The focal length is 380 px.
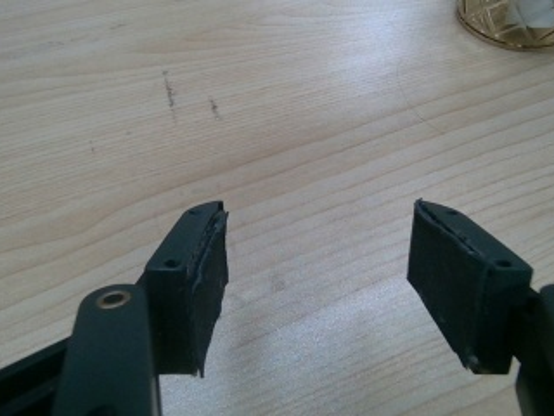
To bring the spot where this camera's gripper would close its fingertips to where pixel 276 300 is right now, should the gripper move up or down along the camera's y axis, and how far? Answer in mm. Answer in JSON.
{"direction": "down", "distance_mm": 28}

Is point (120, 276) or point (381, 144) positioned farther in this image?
point (381, 144)

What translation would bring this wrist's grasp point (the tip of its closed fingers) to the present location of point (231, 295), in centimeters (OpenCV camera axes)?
(-2.8, 2.6, 3.1)

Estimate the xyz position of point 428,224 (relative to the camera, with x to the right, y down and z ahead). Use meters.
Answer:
(0.037, 0.004, 0.092)

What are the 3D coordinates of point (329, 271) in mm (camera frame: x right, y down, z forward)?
(21, 25, 149)

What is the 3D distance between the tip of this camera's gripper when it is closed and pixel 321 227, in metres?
0.046

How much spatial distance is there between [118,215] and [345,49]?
15.4cm

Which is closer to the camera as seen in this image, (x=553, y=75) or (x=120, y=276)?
(x=120, y=276)

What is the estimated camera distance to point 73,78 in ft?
0.694

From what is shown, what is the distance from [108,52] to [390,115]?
167 millimetres

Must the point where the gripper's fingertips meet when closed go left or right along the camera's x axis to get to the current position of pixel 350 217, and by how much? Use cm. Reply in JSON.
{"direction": "right", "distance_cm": 2.1}

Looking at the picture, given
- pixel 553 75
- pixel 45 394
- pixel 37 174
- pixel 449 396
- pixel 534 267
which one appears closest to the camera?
pixel 45 394

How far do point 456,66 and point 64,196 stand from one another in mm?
213

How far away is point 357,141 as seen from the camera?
0.596ft

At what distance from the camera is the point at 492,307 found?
7.2cm

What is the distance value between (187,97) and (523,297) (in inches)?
6.99

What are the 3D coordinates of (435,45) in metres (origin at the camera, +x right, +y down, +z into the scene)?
(0.092, -0.094, 0.216)

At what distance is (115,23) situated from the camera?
237 mm

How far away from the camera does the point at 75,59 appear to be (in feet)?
0.723

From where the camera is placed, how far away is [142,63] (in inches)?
8.52

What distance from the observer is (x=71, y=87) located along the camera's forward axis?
8.20 inches

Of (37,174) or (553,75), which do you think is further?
(553,75)

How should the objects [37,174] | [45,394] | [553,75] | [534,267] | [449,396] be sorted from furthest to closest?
[553,75] → [37,174] → [534,267] → [449,396] → [45,394]

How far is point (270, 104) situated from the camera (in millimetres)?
196

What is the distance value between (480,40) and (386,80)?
0.223 ft

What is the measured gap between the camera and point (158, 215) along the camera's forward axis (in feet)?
0.539

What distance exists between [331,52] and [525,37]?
4.22 inches
